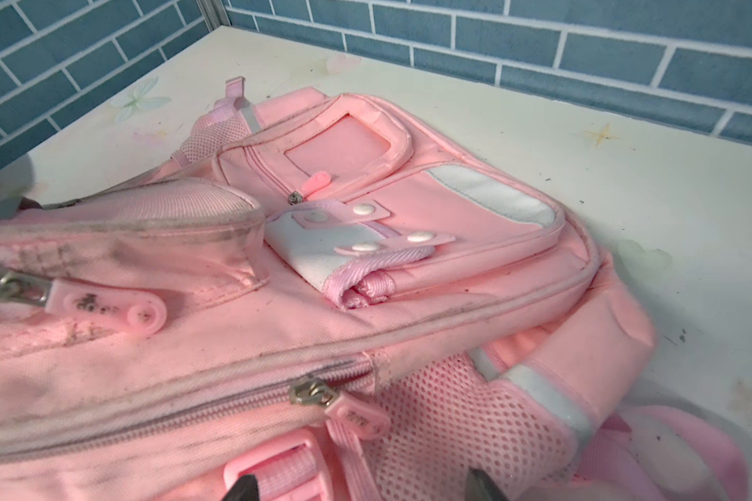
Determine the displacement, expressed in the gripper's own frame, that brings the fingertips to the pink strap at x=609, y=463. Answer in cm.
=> Right by 14.2 centimeters / down by 8.3 centimeters / forward by 7.1 centimeters
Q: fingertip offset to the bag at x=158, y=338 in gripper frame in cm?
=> Left by 7.5 centimeters / up by 0.8 centimeters / forward by 5.4 centimeters
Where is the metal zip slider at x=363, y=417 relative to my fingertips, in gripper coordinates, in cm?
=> Right by 0.4 centimeters / down by 2.2 centimeters / forward by 4.5 centimeters
